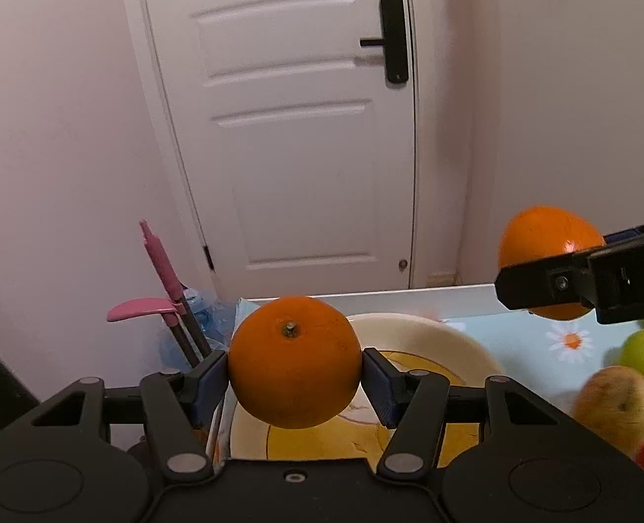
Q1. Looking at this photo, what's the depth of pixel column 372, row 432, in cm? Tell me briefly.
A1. Pixel column 372, row 432 appears at a camera distance of 24.6 cm.

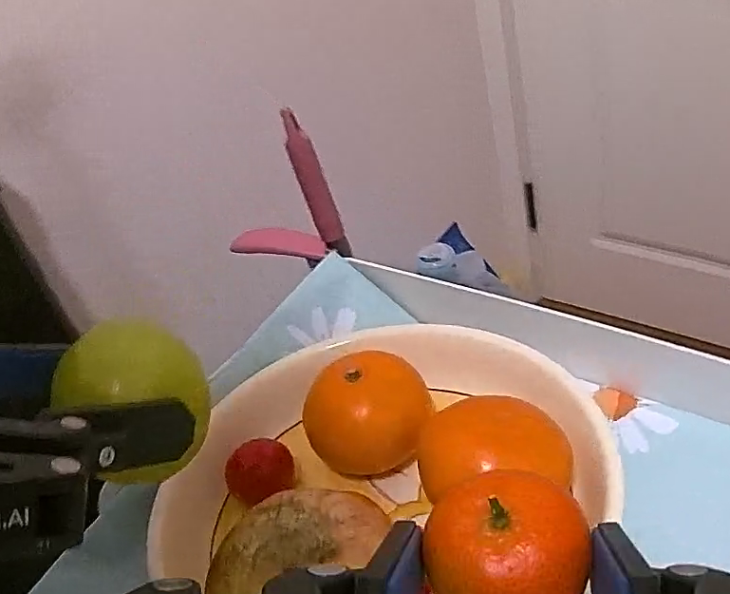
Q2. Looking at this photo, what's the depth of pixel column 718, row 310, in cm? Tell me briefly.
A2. Pixel column 718, row 310 appears at a camera distance of 128.3 cm.

